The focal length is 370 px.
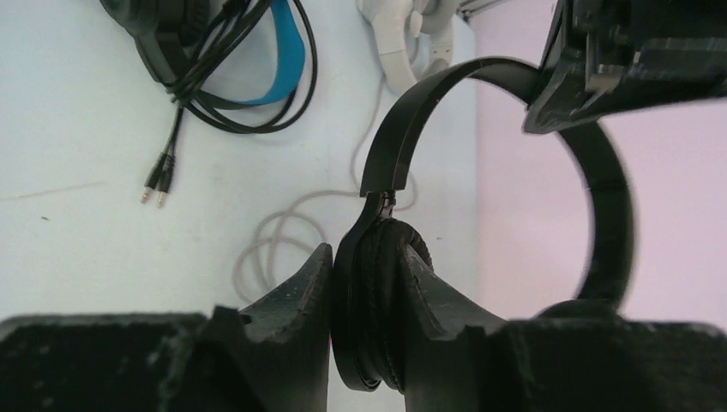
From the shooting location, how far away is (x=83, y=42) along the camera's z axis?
29.0 centimetres

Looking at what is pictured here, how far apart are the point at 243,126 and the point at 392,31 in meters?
0.242

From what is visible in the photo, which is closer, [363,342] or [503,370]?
[503,370]

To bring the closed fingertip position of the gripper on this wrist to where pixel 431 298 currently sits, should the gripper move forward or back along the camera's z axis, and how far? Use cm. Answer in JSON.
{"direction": "back", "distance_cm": 6.1}

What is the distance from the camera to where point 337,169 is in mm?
479

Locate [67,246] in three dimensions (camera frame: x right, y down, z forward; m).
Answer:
(-0.227, 0.031, 0.277)

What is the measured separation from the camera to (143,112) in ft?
1.044

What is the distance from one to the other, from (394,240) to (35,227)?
28.2cm

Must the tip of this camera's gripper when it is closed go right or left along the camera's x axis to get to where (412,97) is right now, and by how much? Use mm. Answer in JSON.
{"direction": "right", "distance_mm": 21}

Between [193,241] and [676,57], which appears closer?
[676,57]

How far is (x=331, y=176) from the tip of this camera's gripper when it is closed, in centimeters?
33.1

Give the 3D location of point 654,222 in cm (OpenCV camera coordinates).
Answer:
(43.6, 2.5, 55.3)

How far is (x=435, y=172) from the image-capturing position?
648 millimetres

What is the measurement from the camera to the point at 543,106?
7.20 inches

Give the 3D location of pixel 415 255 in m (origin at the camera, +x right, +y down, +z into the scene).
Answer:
(0.017, 0.017, 0.126)

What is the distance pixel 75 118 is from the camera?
28.4 centimetres

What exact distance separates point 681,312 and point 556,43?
57.4 cm

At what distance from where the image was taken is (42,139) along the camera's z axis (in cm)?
26.9

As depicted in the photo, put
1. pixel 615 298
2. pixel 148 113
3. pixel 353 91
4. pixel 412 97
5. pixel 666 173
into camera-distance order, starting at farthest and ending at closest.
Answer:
pixel 666 173, pixel 353 91, pixel 148 113, pixel 615 298, pixel 412 97

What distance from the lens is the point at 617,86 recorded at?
163 mm

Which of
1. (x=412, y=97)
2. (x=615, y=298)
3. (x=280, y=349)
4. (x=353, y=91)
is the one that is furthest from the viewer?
(x=353, y=91)

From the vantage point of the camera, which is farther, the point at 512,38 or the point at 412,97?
the point at 512,38

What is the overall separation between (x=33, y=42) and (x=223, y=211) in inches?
7.44

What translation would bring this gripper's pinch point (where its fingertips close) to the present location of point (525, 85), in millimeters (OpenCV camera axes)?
(77, -76, 27)

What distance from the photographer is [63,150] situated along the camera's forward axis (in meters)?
0.278

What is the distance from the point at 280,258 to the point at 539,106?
0.312 meters

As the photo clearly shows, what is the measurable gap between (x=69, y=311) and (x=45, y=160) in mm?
114
